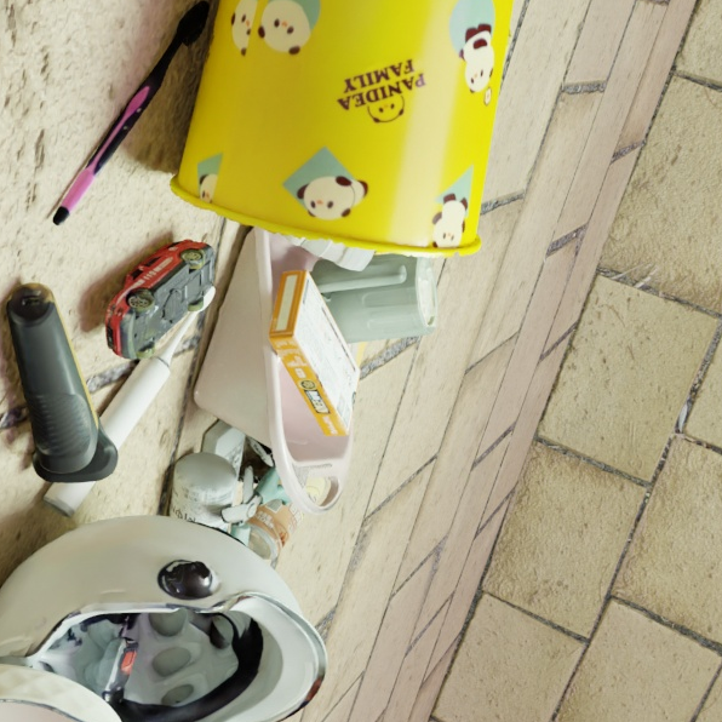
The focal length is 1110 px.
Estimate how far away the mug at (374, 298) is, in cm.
102.7
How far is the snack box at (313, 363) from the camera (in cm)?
99.5
